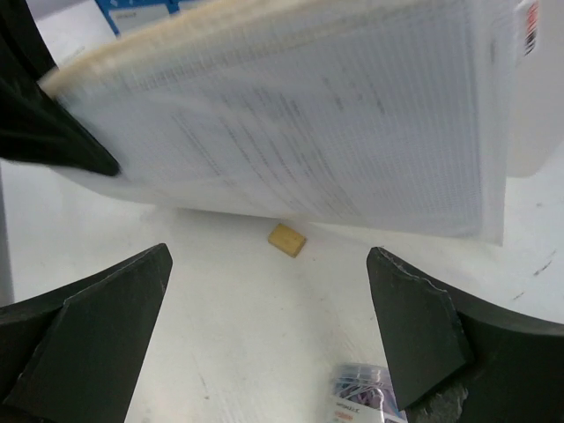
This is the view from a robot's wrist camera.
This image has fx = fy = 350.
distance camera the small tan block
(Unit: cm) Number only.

34.4

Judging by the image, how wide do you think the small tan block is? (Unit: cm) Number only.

3.5

